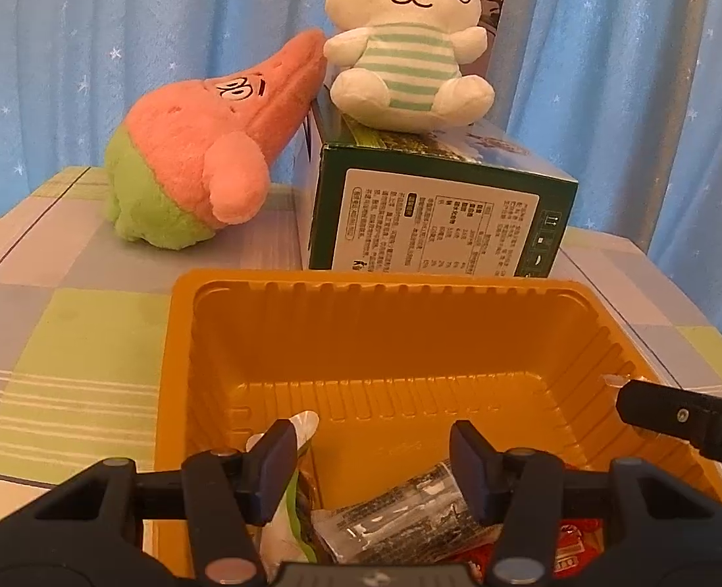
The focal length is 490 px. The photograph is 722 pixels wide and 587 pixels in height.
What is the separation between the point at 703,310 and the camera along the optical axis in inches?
28.25

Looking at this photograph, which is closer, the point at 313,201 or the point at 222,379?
the point at 222,379

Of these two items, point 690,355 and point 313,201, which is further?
point 690,355

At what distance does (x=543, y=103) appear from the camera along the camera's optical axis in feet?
2.16

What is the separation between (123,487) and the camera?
0.08 metres

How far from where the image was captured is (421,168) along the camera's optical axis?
0.33 metres

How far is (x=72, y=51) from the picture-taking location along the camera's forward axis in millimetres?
661

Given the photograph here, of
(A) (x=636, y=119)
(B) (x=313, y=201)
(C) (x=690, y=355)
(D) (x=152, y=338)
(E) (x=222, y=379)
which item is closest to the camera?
(E) (x=222, y=379)

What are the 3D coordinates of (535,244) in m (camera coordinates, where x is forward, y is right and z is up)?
(0.378, 0.140, 0.041)

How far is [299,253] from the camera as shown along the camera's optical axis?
0.44 metres

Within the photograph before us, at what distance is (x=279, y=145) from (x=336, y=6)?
0.14 m

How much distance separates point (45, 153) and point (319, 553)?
3.046 feet

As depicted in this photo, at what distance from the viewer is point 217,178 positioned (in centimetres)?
34.8

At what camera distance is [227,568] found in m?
0.06

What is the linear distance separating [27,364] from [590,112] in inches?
29.32

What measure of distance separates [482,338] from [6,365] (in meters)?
0.32

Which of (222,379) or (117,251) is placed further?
(117,251)

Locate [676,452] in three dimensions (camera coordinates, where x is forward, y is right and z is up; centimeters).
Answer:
(22.3, 17.5, -8.7)

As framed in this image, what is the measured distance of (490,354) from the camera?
322 millimetres

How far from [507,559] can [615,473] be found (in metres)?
0.04

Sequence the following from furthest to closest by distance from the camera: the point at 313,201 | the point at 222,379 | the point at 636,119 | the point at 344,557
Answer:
the point at 636,119 > the point at 313,201 > the point at 222,379 > the point at 344,557

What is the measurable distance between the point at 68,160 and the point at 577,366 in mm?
888

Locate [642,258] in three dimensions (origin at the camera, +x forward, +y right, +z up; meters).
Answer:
(0.595, 0.385, 0.051)
